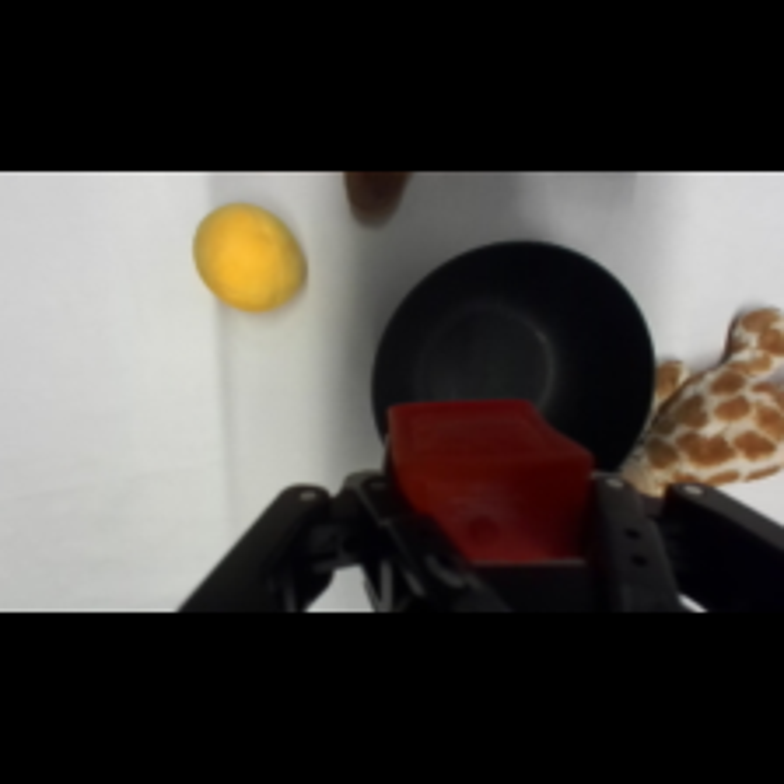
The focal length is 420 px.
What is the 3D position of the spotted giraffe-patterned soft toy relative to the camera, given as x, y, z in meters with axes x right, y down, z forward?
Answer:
(0.221, 0.016, 0.282)
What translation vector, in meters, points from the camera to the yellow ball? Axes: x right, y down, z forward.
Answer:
(-0.085, -0.083, 0.250)
